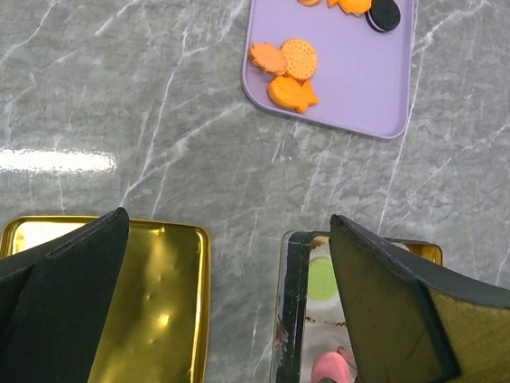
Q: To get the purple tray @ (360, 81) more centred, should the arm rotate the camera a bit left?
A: no
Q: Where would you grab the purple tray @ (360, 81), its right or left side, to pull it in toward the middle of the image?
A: left
